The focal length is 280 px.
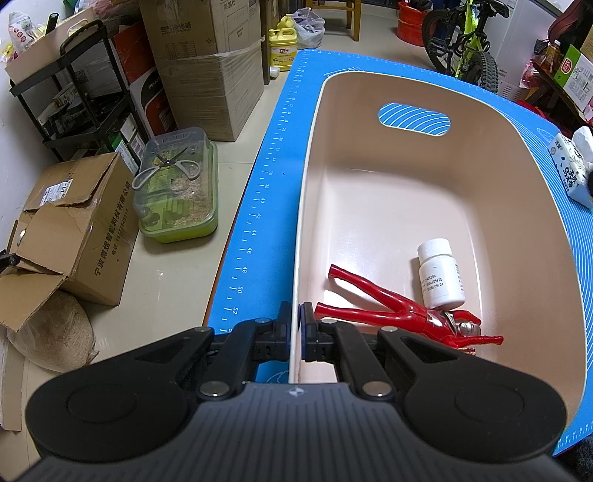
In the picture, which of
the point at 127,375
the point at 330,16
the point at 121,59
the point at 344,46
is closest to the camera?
the point at 127,375

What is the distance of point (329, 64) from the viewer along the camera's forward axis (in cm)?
43.4

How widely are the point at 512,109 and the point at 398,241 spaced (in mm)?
501

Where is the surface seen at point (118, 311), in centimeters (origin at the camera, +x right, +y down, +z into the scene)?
(-51.0, 19.4, 65.8)

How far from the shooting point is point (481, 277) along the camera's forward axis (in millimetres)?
240

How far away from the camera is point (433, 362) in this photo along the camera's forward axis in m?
0.072

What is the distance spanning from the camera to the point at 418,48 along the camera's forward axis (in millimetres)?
1510

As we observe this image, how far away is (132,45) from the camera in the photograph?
570mm

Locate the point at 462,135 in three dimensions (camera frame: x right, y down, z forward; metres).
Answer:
(0.178, -0.116, 0.243)

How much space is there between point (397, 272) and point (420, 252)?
29 millimetres

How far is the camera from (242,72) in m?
0.821

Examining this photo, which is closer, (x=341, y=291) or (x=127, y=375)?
(x=127, y=375)

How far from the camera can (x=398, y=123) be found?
353mm

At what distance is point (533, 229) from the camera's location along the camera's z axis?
0.175 metres

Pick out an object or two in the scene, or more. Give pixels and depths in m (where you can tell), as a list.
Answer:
- tissue pack (572, 168)
- bicycle (467, 48): 0.645 m
- black rack (74, 96)
- beige bin (437, 93): 0.216 m
- white pill bottle (440, 274): 0.213 m
- blue mat (266, 207): 0.281 m

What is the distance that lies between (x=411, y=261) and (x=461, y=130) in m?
0.153

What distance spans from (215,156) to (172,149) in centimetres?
14.8

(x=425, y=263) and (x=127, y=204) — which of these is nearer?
(x=425, y=263)
